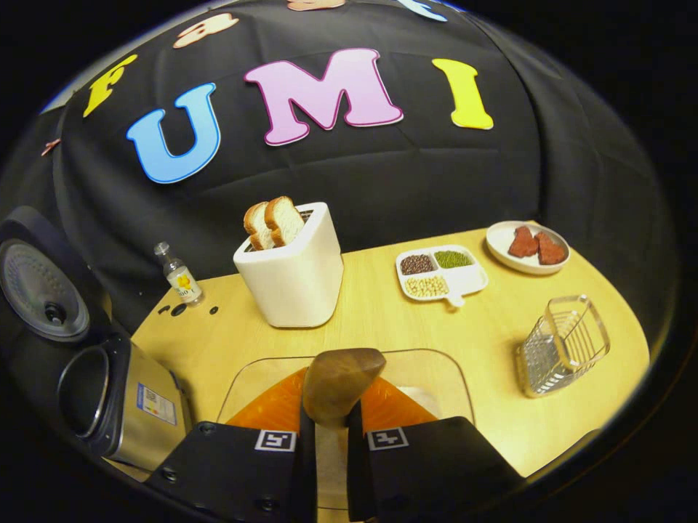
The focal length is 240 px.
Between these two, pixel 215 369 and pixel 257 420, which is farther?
pixel 215 369

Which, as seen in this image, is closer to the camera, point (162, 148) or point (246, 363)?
point (246, 363)

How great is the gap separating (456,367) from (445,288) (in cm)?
16.3

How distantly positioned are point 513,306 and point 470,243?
23.4 centimetres

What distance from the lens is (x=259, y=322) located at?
1.325 ft

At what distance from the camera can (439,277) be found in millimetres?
405

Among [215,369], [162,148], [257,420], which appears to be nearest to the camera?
[257,420]

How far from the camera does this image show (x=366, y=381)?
0.256ft

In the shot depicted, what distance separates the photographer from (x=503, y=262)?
1.302 ft

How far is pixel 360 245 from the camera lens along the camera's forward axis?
0.671 m

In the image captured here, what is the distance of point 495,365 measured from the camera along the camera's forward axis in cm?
23.2

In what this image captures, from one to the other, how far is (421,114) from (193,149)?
608 mm

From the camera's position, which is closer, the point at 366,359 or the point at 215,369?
the point at 366,359

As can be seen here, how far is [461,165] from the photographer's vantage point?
1.917 feet

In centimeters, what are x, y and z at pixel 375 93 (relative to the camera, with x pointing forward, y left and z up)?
(44.4, -8.2, 48.8)

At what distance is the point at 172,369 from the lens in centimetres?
30.3

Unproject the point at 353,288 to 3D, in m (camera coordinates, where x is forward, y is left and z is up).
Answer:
(0.451, -0.010, -0.058)

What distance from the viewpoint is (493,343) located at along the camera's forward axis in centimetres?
26.4

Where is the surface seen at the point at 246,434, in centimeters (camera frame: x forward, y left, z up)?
(5.4, 3.4, -7.0)

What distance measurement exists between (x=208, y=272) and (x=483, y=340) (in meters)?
0.729

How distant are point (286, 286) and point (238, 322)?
18.9 centimetres

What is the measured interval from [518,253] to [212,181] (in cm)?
75.1

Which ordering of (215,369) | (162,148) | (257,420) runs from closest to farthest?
1. (257,420)
2. (215,369)
3. (162,148)
